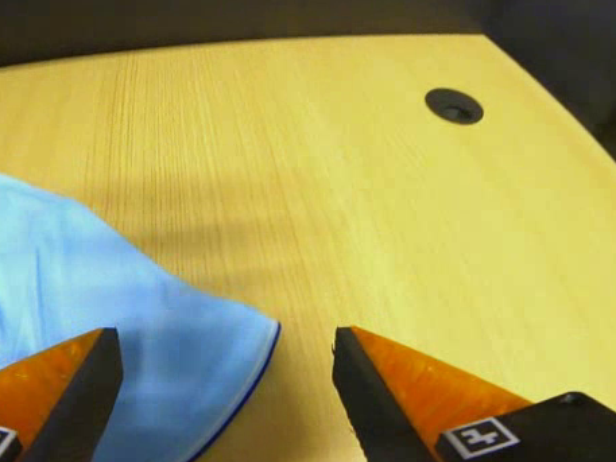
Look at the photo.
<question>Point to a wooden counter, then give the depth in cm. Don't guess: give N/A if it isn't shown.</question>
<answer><384, 189>, 29.6 centimeters</answer>
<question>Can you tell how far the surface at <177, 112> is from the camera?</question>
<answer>approx. 31.7 centimeters</answer>
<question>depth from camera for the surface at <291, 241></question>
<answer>approx. 26.2 centimeters</answer>
